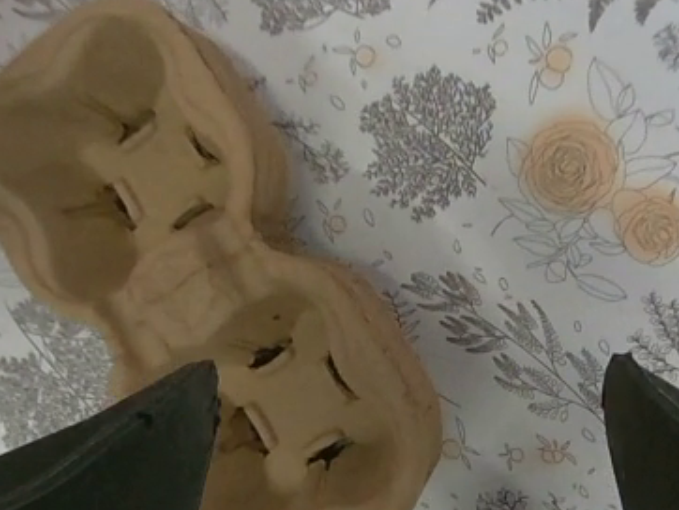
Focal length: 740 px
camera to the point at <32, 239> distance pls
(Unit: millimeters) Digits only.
283
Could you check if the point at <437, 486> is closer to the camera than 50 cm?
yes
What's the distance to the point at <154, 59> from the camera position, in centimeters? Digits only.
28.2
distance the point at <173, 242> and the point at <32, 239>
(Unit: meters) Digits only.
0.057
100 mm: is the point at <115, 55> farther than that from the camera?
yes
